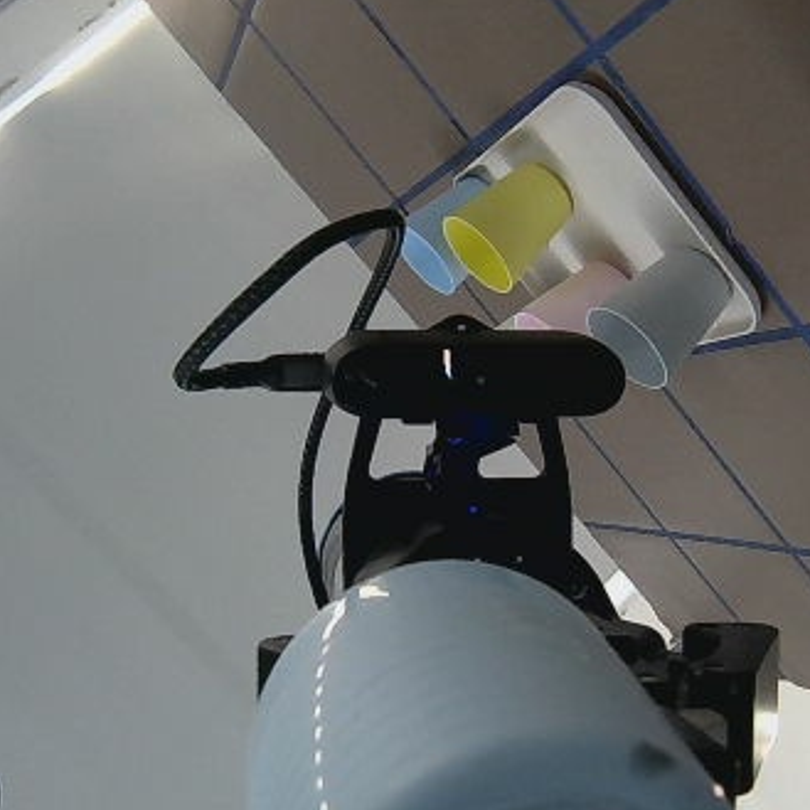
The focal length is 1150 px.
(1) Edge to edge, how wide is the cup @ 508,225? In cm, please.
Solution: Roughly 6.5 cm.
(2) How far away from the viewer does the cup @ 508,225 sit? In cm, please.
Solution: Roughly 88.5 cm.
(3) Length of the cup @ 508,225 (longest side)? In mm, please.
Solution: around 98 mm
